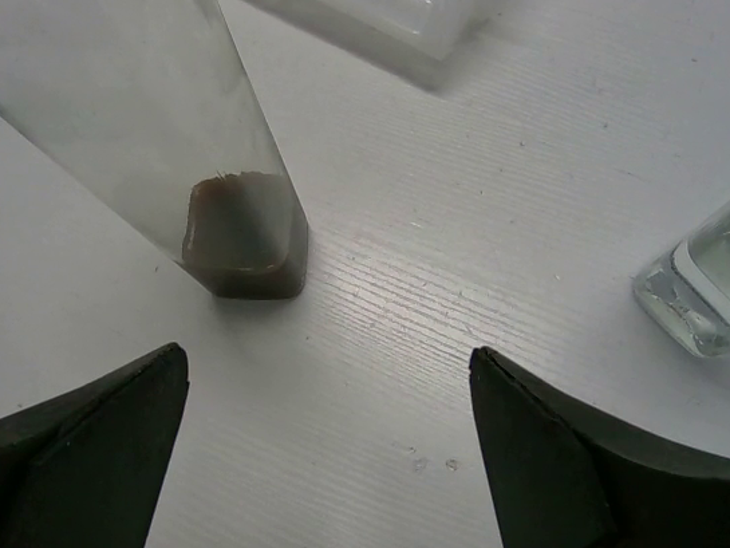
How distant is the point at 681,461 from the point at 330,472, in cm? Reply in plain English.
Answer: The 3D distance between the point at 330,472 and the point at 681,461 comes to 20.2 cm.
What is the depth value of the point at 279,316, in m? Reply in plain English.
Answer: From where the picture was taken, the point at 279,316 is about 0.277 m away.
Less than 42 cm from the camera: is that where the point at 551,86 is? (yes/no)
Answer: Yes.
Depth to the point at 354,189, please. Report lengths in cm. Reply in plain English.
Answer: The depth of the point at 354,189 is 29.9 cm.
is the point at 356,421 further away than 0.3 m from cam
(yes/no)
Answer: No.
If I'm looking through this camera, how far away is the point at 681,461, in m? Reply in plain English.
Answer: Looking through the camera, the point at 681,461 is about 0.071 m away.
